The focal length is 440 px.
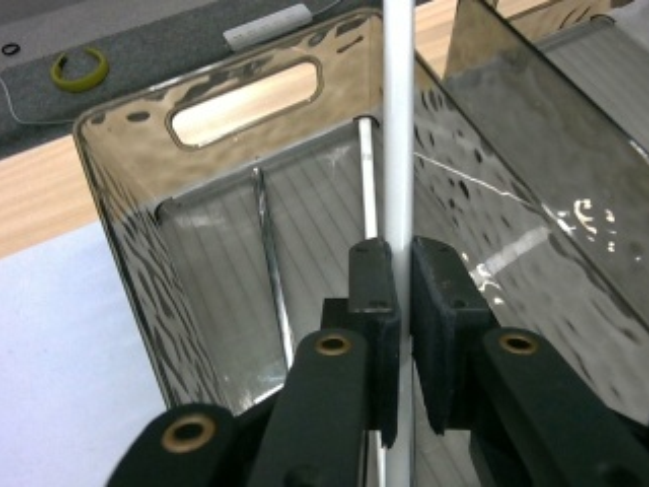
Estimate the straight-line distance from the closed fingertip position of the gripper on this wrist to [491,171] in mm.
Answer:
98

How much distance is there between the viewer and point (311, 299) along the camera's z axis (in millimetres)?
232

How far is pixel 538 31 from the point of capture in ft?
0.985

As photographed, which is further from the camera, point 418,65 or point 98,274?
point 98,274

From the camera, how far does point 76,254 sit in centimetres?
25.9

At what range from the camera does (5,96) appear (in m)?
1.291

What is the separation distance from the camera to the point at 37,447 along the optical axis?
8.41 inches

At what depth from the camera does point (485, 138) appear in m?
0.181

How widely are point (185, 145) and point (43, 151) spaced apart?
14.6 centimetres

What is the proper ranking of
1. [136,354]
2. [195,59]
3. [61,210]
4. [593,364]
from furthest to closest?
[195,59], [61,210], [136,354], [593,364]

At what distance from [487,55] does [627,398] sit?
0.181 m

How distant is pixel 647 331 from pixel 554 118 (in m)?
0.113

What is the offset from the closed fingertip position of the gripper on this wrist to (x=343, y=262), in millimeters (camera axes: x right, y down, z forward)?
(-9, 3, 128)

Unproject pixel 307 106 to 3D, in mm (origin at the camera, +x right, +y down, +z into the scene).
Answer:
(-10, -81, 262)

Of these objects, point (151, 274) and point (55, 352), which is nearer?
point (151, 274)

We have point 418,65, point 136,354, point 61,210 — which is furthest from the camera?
point 61,210

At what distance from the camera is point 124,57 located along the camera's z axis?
1.321 meters

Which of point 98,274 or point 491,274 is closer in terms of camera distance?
point 491,274

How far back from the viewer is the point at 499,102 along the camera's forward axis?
0.789ft

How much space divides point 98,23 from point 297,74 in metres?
1.461

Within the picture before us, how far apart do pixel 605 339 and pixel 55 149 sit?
1.162ft

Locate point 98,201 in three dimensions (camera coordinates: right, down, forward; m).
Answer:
(-0.087, -0.016, 0.177)

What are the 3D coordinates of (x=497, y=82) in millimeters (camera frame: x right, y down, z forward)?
(96, -89, 236)

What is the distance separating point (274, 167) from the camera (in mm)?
272

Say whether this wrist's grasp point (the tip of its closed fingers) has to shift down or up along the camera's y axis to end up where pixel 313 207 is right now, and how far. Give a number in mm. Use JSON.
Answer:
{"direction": "up", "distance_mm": 28}

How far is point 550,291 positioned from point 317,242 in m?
0.122

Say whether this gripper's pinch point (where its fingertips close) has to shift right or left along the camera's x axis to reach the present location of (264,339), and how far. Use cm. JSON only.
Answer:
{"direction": "left", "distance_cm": 4.9}
